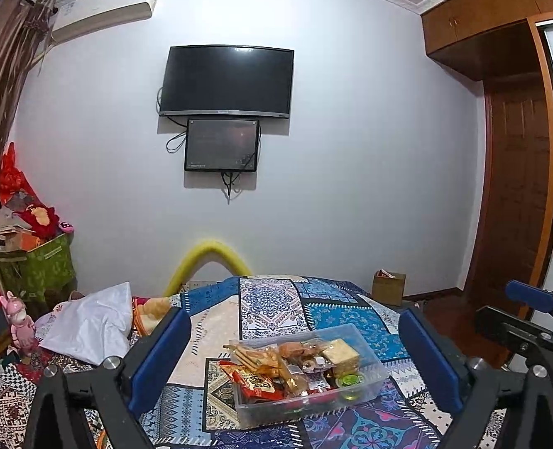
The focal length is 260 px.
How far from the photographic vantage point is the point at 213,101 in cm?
124.1

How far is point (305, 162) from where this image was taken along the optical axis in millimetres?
1470

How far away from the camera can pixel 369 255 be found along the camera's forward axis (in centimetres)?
167.0

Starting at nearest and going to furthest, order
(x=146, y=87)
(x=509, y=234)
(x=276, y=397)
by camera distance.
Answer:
1. (x=276, y=397)
2. (x=146, y=87)
3. (x=509, y=234)

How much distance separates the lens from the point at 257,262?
1.548 meters

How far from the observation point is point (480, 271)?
165.4 centimetres

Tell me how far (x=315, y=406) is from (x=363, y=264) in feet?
4.753

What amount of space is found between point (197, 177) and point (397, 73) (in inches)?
59.92

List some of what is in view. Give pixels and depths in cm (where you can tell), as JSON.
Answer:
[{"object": "red packet", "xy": [253, 384], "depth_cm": 32.1}, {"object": "pale cracker block", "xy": [341, 352], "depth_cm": 41.3}, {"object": "clear plastic box", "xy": [372, 377]}]

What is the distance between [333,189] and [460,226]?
127.3 centimetres

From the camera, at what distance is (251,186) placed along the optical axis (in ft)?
4.762

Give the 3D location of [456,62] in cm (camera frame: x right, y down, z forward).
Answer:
(139.9, -133.7, 135.3)

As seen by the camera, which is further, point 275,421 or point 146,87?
point 146,87

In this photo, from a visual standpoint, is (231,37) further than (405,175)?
No

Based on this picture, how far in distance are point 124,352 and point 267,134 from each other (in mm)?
1273

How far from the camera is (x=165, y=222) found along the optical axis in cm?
140.5

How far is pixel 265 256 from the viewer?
1.549 metres

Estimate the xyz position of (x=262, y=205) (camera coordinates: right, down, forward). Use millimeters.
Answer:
(-81, -110, 1483)
